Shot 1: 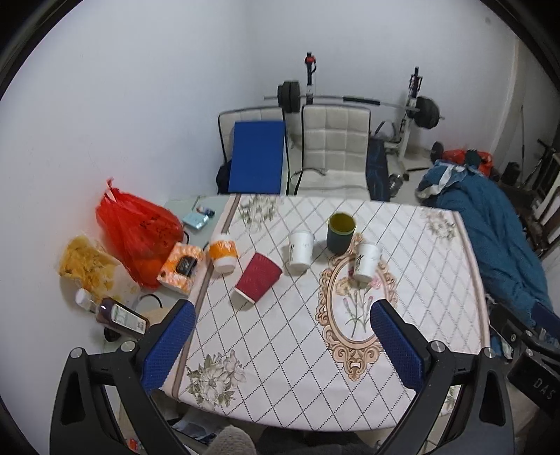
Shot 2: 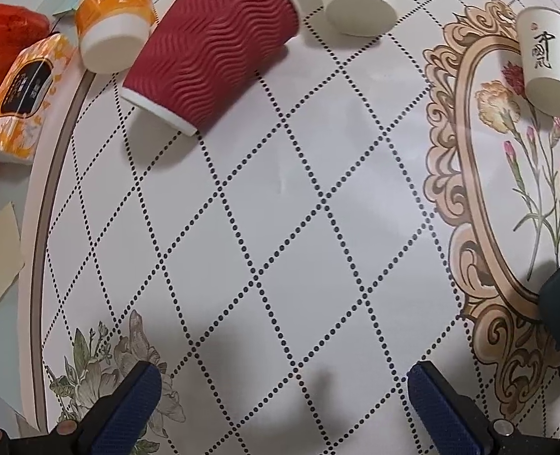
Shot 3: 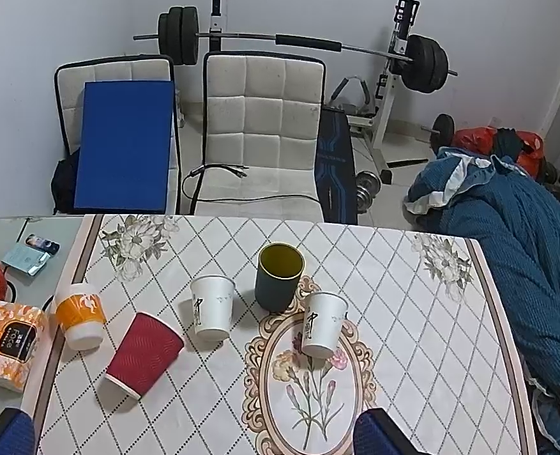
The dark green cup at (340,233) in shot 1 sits 489 millimetres from the camera.
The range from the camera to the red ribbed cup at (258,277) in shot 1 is 483 millimetres.
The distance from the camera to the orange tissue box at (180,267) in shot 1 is 523 millimetres.
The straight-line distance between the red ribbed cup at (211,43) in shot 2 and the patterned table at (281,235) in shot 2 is 151 millimetres.
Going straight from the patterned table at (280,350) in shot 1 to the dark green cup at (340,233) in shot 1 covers 303 millimetres.
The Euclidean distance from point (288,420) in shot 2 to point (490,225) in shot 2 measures 228 millimetres.
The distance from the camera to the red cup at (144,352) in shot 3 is 480 millimetres.
